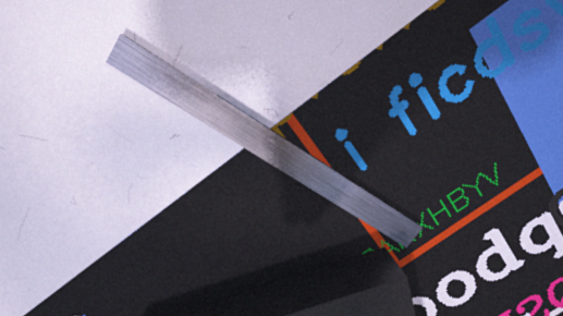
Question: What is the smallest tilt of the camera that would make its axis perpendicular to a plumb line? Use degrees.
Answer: 74 deg

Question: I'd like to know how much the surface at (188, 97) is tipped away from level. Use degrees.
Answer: 0 deg

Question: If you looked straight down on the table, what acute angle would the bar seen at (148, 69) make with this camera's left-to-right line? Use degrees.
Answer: 34 deg

